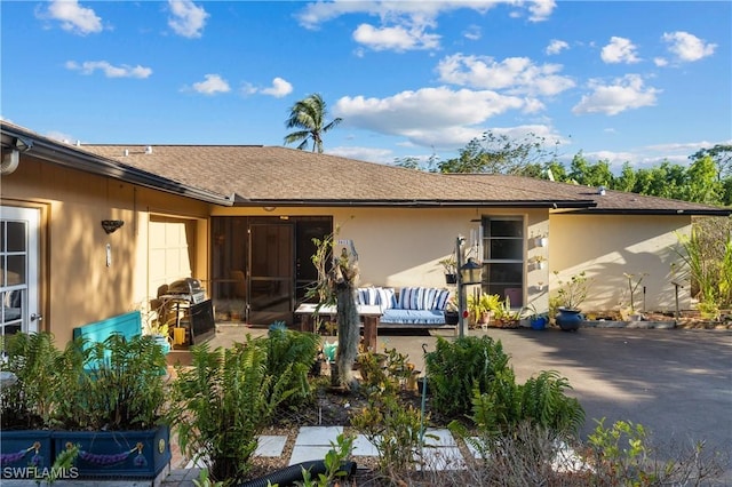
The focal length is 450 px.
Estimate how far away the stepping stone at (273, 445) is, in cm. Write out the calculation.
Edge pixels: (255, 455), (287, 436)
Actual span ≈ 34.1 cm
Span in the image = √((287 - 255)² + (455 - 436)²) = 37 px
Distance = focal length · actual span / span in the image = 450 · 34.1 / 37 = 414.7 cm
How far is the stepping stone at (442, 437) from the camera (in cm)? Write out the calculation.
Edge pixels: (424, 440), (454, 440)
Actual span ≈ 28.8 cm
Span in the image = 454 - 424 = 30 px
Distance = focal length · actual span / span in the image = 450 · 28.8 / 30 = 432.0 cm
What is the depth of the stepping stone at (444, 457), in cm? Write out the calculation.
Edge pixels: (422, 459), (463, 458)
Actual span ≈ 27.2 cm
Span in the image = √((463 - 422)² + (459 - 458)²) = 41 px
Distance = focal length · actual span / span in the image = 450 · 27.2 / 41 = 298.5 cm
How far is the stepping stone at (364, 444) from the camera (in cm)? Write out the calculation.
Edge pixels: (352, 452), (378, 452)
Actual span ≈ 23.9 cm
Span in the image = 378 - 352 = 26 px
Distance = focal length · actual span / span in the image = 450 · 23.9 / 26 = 413.7 cm
